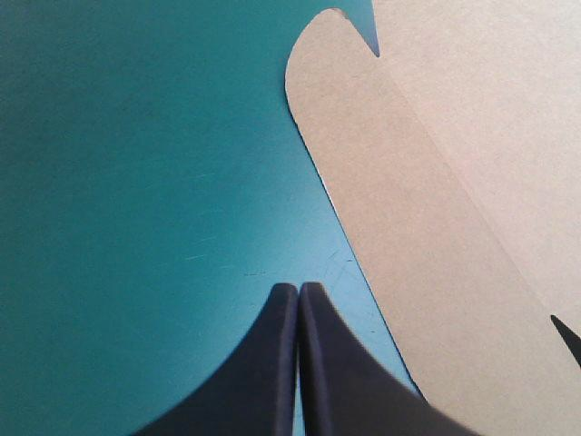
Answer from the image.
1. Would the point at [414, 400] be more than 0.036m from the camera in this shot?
yes
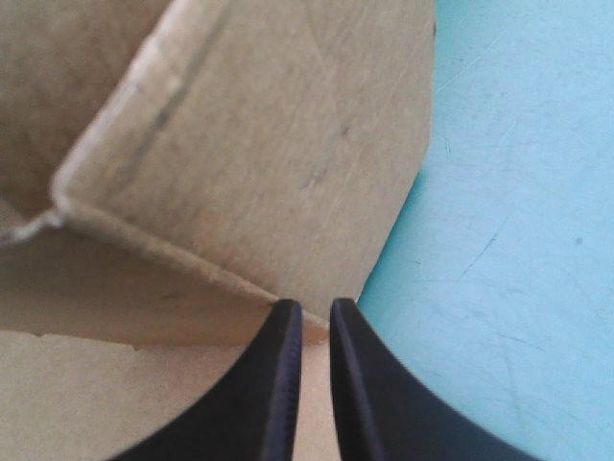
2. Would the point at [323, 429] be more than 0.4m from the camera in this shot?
no
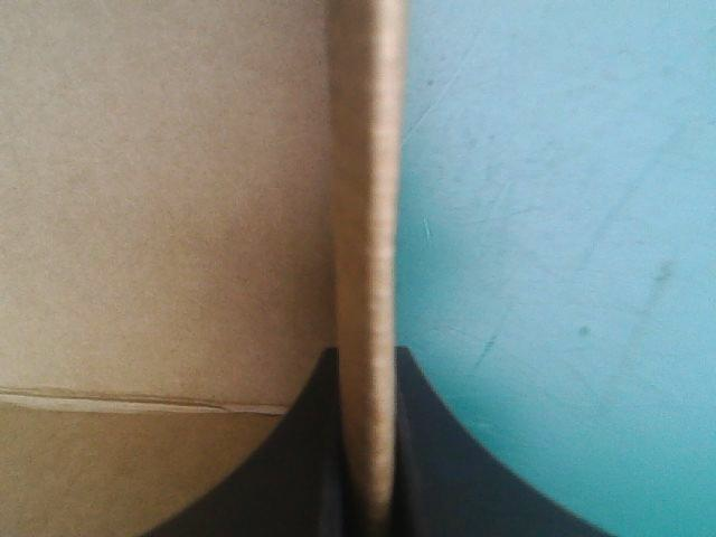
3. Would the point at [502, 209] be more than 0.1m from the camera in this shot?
yes
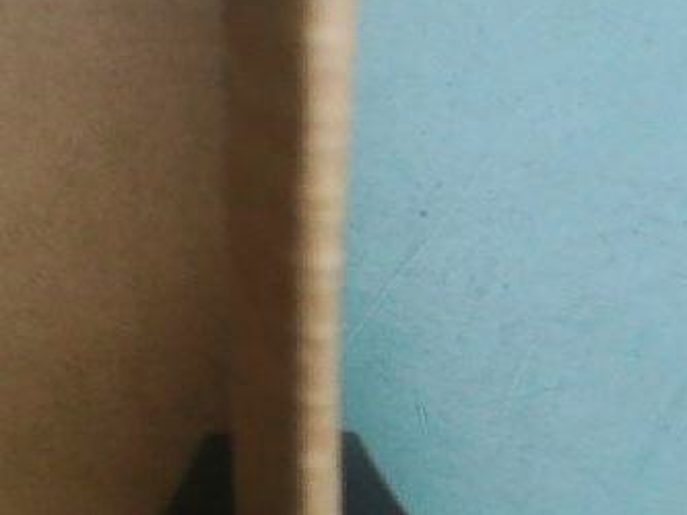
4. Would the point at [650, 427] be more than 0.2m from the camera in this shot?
yes
